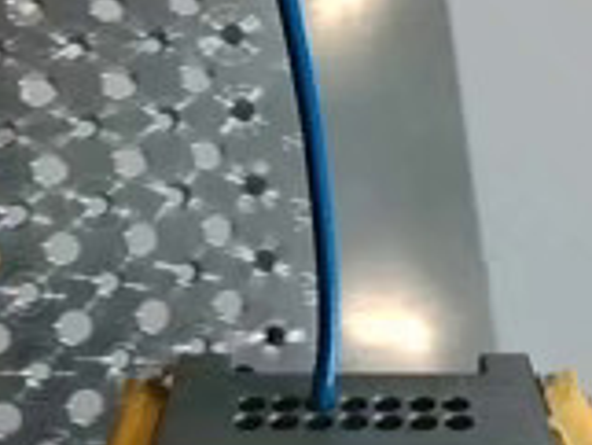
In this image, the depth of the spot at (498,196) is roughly 330 millimeters.
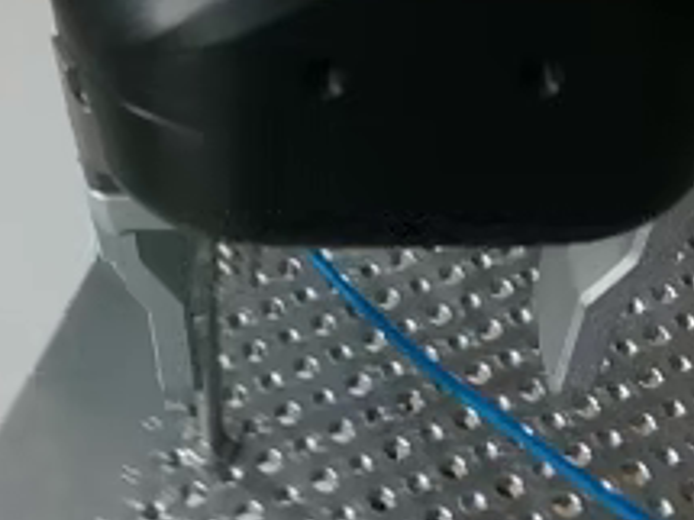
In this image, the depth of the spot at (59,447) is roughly 329 millimeters.
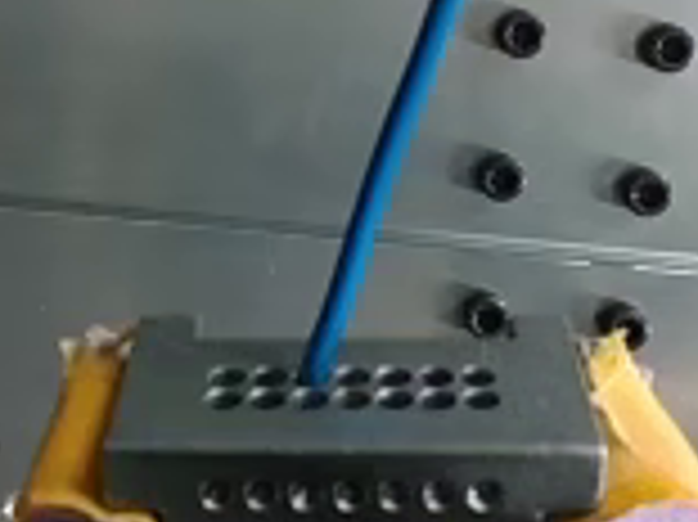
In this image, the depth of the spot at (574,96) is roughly 281 millimeters.
